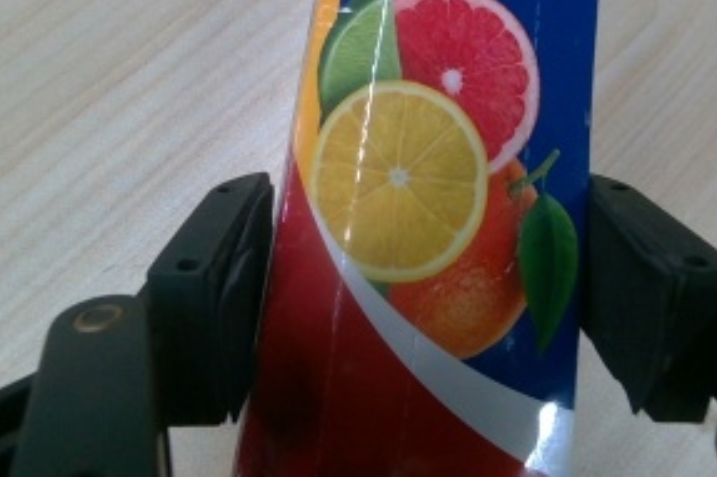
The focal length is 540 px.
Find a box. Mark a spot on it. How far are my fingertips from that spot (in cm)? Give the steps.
Where the fingertips would meet: pixel (411, 213), depth ≈ 11.4 cm
Box: pixel (418, 335), depth ≈ 7.7 cm
Ahead = object depth - fingertip depth = 7.7 - 11.4 = -3.7 cm
Right of the fingertips ≈ -0.2 cm
Down from the fingertips ≈ 1.5 cm
Distance = √(ahead² + right² + down²) = √((-3.7)² + (-0.2)² + 1.5²) = 4.0 cm
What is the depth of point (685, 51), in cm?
15.5
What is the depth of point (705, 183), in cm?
14.9
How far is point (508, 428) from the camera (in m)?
0.076
